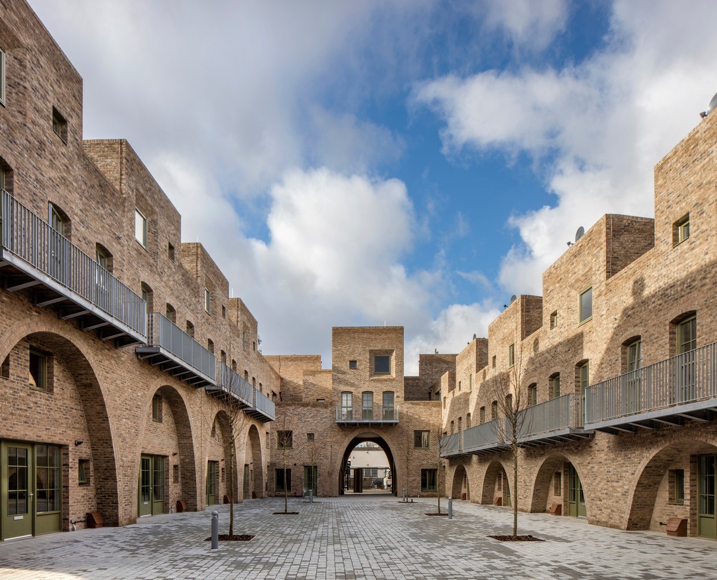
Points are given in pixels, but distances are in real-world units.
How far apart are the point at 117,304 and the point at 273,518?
9.96 meters

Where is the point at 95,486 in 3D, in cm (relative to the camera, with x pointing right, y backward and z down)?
(-703, -1745, 526)

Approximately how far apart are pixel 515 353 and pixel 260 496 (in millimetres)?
19044

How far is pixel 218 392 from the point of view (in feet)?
90.9

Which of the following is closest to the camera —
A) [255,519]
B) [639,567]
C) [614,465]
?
[639,567]

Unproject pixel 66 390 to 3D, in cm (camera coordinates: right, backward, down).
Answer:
(-720, -1612, 248)

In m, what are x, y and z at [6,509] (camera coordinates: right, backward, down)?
(-7.32, -13.60, 4.57)

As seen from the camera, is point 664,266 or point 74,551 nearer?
point 74,551

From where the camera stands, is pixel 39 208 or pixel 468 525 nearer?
pixel 39 208

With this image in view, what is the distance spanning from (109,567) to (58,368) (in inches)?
239

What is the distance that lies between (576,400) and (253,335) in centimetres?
2346

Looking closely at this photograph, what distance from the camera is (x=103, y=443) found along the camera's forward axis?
17250mm

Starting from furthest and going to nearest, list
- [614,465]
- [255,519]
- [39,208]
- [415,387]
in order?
[415,387], [255,519], [614,465], [39,208]

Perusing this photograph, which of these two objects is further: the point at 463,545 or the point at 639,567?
the point at 463,545

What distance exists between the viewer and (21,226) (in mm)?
11945

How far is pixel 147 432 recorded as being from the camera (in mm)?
21203

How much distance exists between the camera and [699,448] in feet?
49.6

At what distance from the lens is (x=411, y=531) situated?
1806 cm

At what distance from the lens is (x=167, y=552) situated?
13.3m

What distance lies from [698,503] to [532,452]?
9.30 meters

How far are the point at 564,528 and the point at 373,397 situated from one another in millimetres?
26524

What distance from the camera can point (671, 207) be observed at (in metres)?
15.7

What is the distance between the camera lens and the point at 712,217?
13953mm
